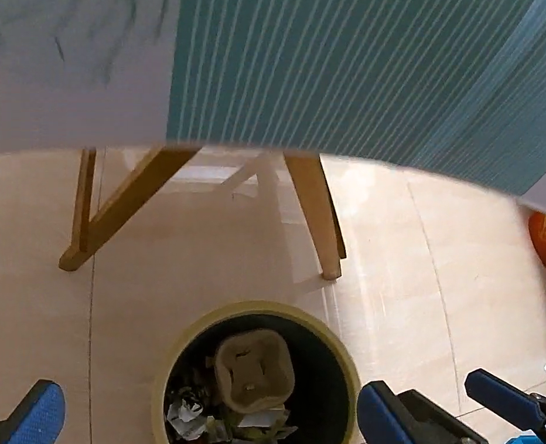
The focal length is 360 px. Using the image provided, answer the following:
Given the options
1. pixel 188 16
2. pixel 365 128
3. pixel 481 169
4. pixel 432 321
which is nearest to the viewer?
pixel 188 16

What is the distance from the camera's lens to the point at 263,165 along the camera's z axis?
83.5 cm

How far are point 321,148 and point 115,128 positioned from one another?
0.083 meters

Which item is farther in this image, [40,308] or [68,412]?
[40,308]

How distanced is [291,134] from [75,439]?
582 millimetres

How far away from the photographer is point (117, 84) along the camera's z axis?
104 millimetres

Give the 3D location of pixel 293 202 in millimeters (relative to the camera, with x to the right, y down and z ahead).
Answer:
(45, -45, 805)

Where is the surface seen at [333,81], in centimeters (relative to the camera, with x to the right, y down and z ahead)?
(2.3, -5.0, 12.0)

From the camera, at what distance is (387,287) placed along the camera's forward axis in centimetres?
76.9

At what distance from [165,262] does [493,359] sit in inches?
33.56

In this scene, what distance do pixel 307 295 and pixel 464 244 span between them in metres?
0.543

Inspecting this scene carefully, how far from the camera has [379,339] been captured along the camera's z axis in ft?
2.295

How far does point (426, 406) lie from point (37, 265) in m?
0.663

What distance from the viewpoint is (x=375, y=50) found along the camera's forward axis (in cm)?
11.0

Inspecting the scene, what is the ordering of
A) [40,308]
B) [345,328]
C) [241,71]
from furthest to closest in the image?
[345,328], [40,308], [241,71]

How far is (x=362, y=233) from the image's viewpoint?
81.9 cm

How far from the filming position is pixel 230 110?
125mm

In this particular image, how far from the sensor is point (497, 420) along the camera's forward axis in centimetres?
70.5

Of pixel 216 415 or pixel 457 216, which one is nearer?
pixel 216 415

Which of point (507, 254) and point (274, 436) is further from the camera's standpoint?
point (507, 254)

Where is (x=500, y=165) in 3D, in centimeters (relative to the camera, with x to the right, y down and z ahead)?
(13.1, -3.7, 17.6)

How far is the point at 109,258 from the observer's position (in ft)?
2.023

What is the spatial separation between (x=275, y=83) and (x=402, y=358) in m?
0.719
